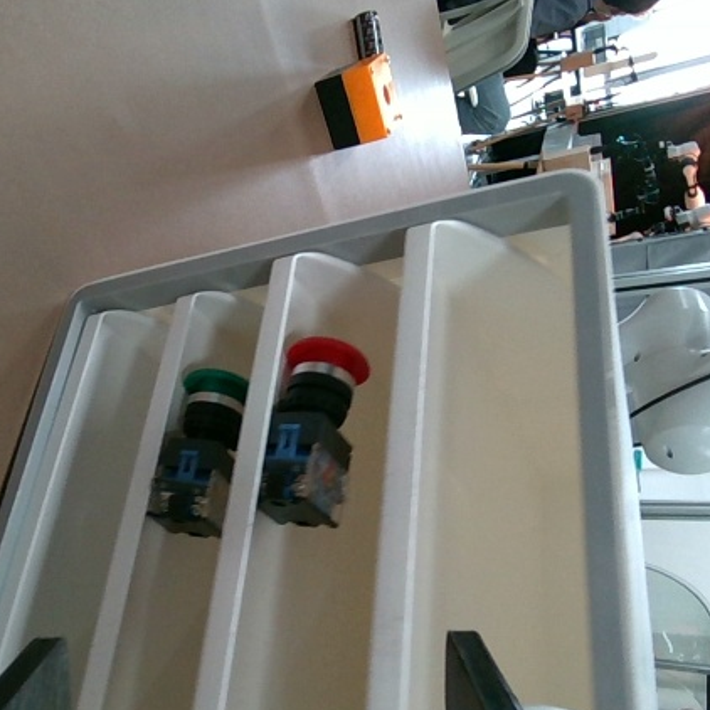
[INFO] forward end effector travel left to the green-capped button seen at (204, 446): 14.0 cm
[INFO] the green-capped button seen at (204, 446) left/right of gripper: left
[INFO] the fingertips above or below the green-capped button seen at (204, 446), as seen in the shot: below
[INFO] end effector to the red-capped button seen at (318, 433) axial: 10.1 cm
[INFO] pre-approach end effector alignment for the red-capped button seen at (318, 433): right: 1.7 cm, up: 4.2 cm
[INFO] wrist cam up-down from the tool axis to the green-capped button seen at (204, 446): up: 3.1 cm
